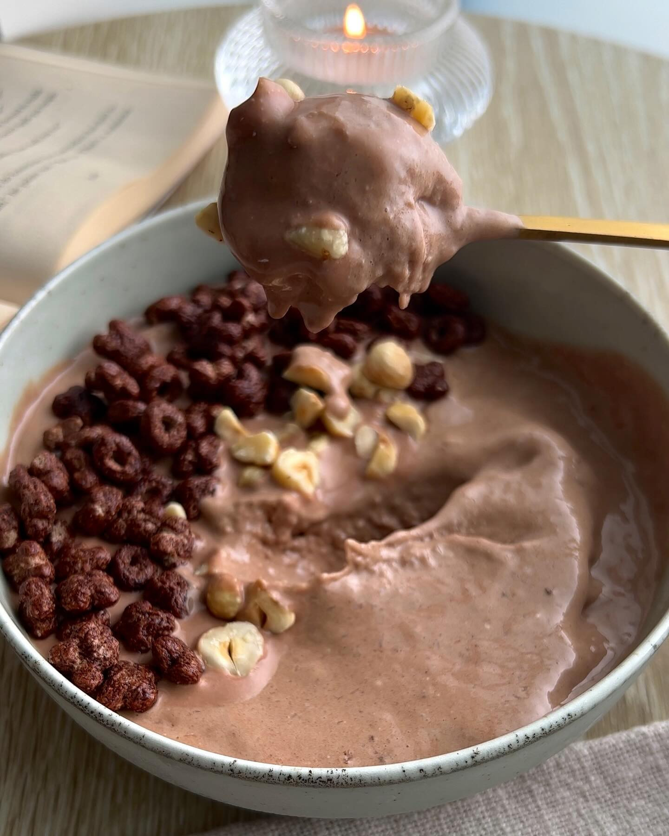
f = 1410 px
the chopped hazelnut at pixel (232, 647) range from camera:
31.7 cm
the scoop of smoothie z distance from camera:
29.5 cm
closest to lens, point (382, 329) or point (468, 652):
point (468, 652)
the chopped hazelnut at pixel (232, 647) to the scoop of smoothie at pixel (341, 199) straight line:
10.3 cm
point (457, 475) depth:
36.0 cm
point (473, 529) depth from viewpoint:
34.0 cm
